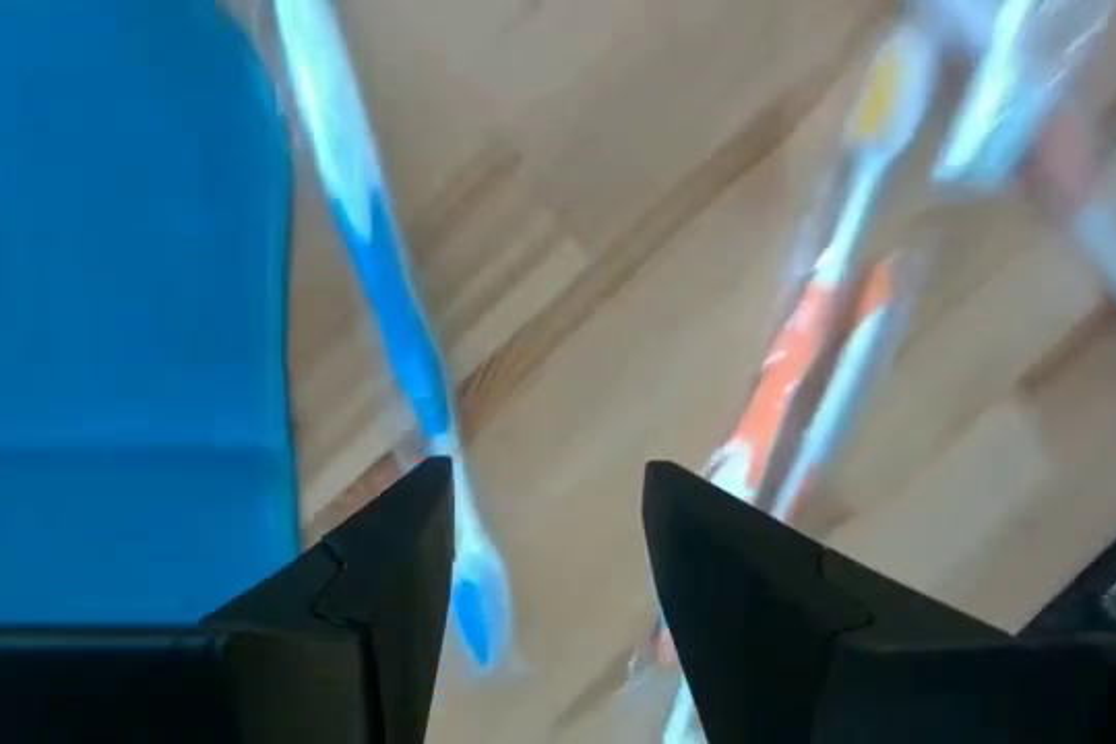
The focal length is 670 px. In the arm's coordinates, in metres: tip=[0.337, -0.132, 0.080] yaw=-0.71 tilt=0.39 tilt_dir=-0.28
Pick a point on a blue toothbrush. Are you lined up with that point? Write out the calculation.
Blue toothbrush: at (406, 350)
Where the gripper would land: (431, 406)
Gap right in the image ~ -0.006 m
Gap up in the image ~ 0.015 m
Image right, in the arm's axes = (cos(yaw), sin(yaw)) = (cos(-0.71), sin(-0.71)) = (0.758, -0.652)
Image up, in the arm's axes = (-sin(yaw), cos(yaw)) = (0.652, 0.758)
Move = gap right * image right + gap up * image up = -0.006 * (0.758, -0.652) + 0.015 * (0.652, 0.758) = (0.005, 0.015) m
New position = tip + move = (0.337, -0.132) + (0.005, 0.015) = (0.342, -0.117) m
Length of the move = sqrt(0.005**2 + 0.015**2) = 0.016 m
Lined up (within 0.02 m)? 0.016 < 0.02, so yes
